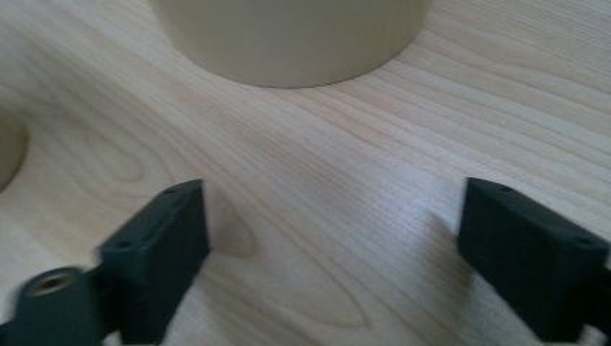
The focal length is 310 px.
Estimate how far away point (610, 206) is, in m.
0.106
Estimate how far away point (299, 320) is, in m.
0.091
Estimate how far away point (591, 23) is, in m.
0.146
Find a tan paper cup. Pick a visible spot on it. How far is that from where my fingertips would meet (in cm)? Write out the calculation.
Where the fingertips would meet: at (329, 191), depth ≈ 11.2 cm
Tan paper cup: at (283, 43), depth ≈ 10.9 cm
Forward = object depth − fingertip depth = 10.9 − 11.2 = -0.3 cm
Right of the fingertips ≈ -1.6 cm
Down from the fingertips ≈ -5.1 cm
Total distance = √(forward² + right² + down²) = √((-0.3)² + (-1.6)² + (-5.1)²) = 5.4 cm
